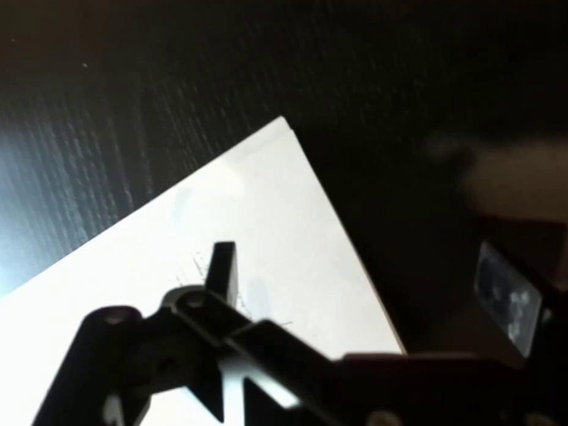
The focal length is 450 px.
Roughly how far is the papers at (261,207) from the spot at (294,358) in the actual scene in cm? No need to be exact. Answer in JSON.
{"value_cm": 12}
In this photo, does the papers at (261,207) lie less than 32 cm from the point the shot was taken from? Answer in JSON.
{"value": true}
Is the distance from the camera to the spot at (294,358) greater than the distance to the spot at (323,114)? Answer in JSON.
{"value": false}
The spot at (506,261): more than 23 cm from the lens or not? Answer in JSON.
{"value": false}
